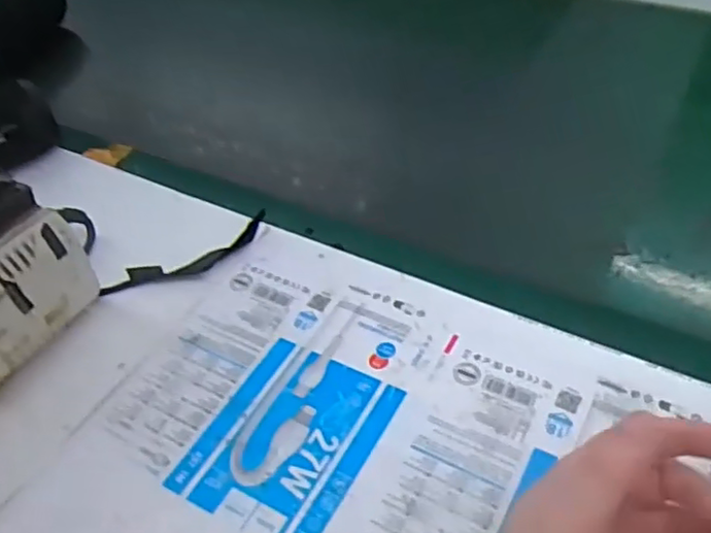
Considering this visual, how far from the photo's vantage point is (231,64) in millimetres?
766

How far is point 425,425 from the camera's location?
1.322 feet

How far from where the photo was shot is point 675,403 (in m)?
0.399

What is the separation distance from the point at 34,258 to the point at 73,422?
0.106 meters

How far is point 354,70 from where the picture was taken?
0.756 m

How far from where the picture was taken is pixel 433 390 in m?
0.418

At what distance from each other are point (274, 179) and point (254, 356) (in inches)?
9.25

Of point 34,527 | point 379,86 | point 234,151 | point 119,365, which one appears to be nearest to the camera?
point 34,527

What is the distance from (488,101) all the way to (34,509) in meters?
0.597

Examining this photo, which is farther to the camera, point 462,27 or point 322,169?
point 462,27

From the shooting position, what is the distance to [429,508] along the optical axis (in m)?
0.367

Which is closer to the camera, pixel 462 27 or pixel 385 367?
pixel 385 367

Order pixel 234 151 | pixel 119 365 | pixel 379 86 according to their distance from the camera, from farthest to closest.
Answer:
pixel 379 86 → pixel 234 151 → pixel 119 365

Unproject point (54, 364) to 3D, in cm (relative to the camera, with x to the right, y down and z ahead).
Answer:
(-20.5, 6.7, 45.8)

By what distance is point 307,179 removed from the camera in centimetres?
65.1

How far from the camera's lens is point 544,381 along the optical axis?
0.418 meters

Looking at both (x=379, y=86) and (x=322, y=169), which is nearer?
(x=322, y=169)

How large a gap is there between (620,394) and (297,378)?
0.202 metres

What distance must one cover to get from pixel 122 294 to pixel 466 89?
1.492ft

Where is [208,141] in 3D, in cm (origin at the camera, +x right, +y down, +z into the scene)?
(-14.3, -12.2, 66.0)

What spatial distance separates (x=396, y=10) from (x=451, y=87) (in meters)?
0.133

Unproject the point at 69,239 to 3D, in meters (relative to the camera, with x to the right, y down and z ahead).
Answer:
(-0.186, -0.017, 0.438)

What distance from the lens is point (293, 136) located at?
2.261 ft
